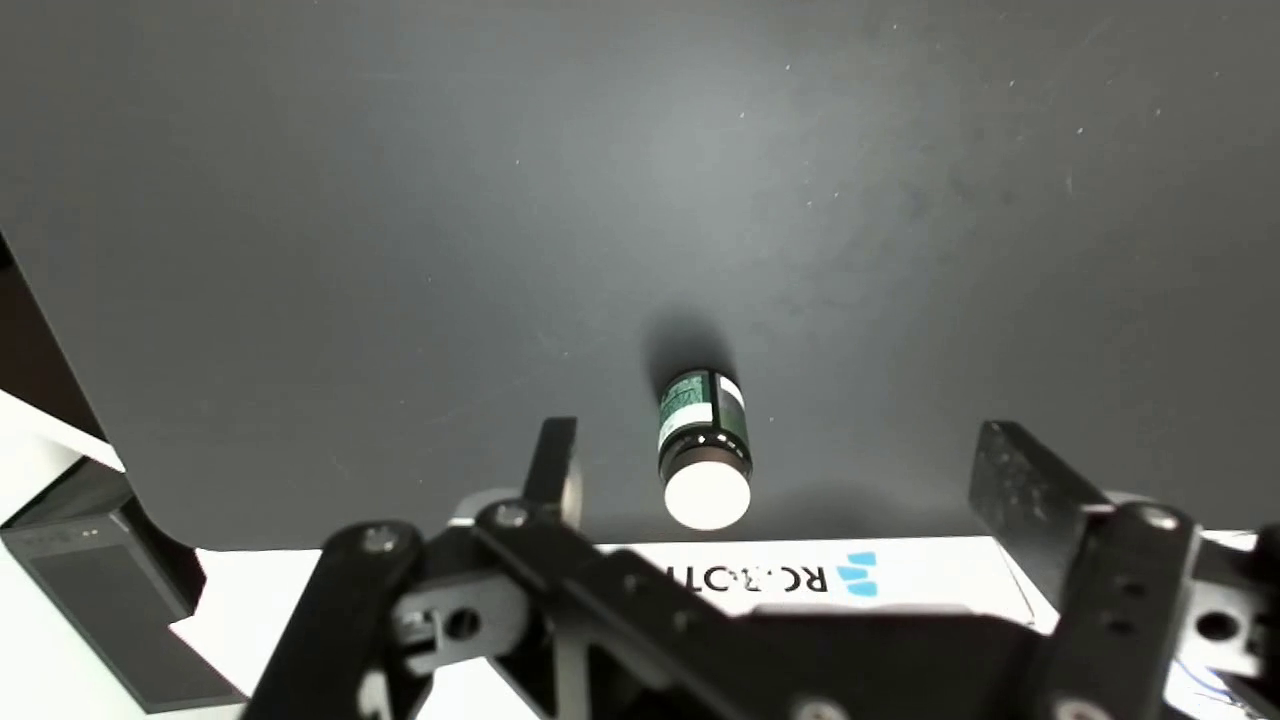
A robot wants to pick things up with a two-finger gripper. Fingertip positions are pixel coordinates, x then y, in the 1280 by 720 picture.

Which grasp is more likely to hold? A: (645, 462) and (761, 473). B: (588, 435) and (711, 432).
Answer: A

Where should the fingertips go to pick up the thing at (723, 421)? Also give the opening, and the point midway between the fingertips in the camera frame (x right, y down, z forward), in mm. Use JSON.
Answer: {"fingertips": [[643, 468], [765, 463]], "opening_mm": 82, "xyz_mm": [40, 69, 492]}

